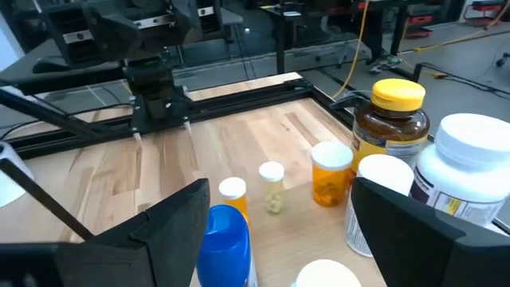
<question>If the blue-capped bottle at (225,266) were pushed toward the left edge of the photo, would it get horizontally farther from the white bottle at (460,186)?</question>
<answer>yes</answer>
<question>To keep a tool well away from the blue-capped bottle at (225,266), on which side of the white cap at (472,142) should it wait, left or right in the image?</question>
<answer>right</answer>
